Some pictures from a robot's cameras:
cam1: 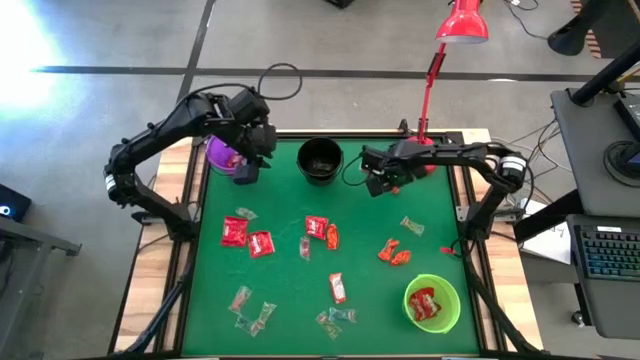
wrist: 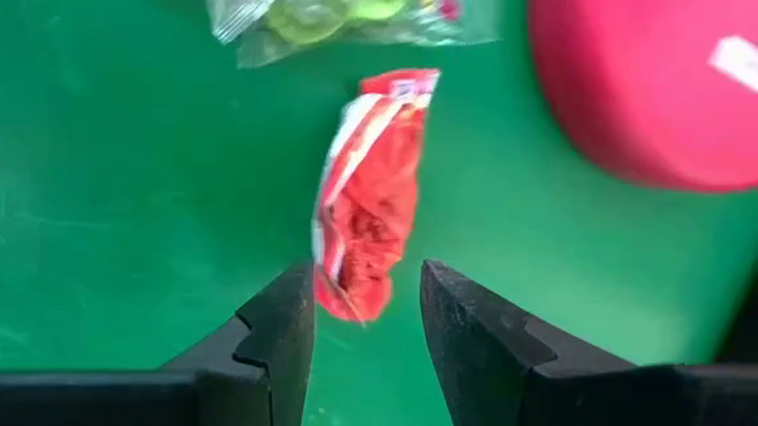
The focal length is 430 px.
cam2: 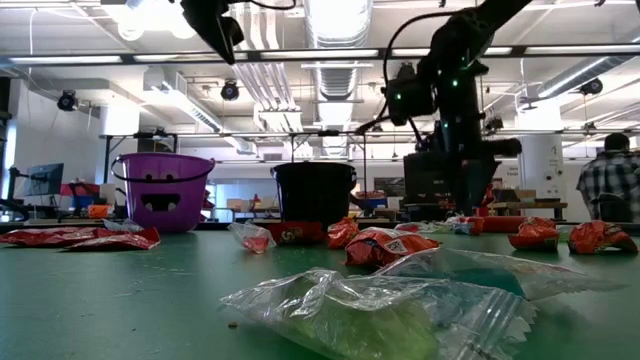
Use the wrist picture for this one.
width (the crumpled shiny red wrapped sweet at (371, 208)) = 3 cm.
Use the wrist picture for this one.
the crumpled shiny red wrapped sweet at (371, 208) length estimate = 8 cm.
